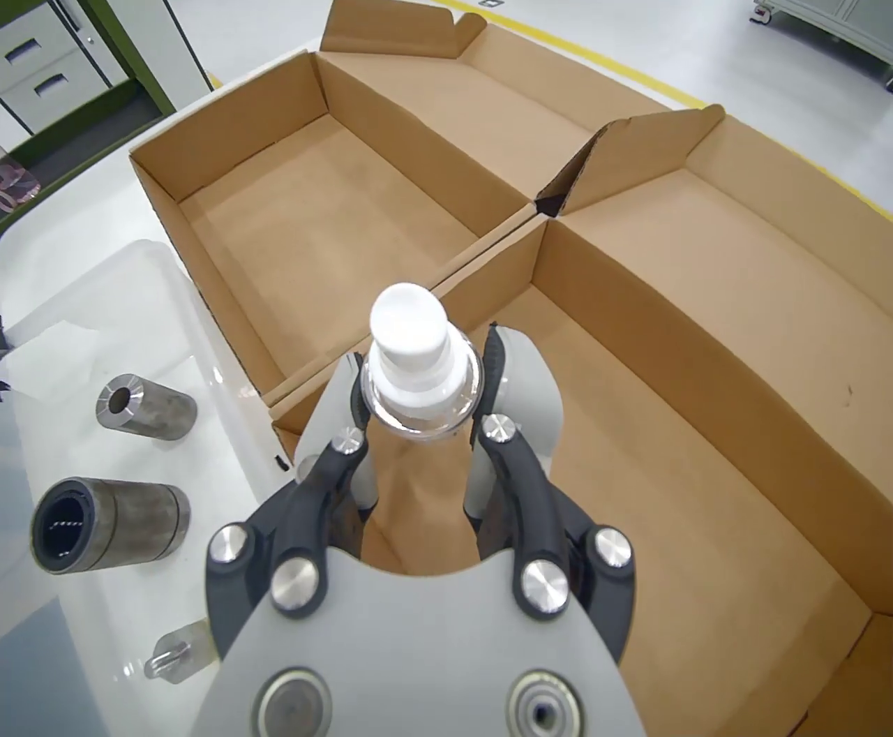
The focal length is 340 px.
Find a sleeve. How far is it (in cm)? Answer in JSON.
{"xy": [145, 407], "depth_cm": 21.7}
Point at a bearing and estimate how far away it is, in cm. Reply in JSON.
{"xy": [109, 514], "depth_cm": 17.5}
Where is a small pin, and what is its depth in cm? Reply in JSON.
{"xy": [173, 657], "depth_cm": 15.7}
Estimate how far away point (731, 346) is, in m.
0.167
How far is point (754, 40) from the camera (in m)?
1.370
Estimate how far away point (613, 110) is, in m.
0.331
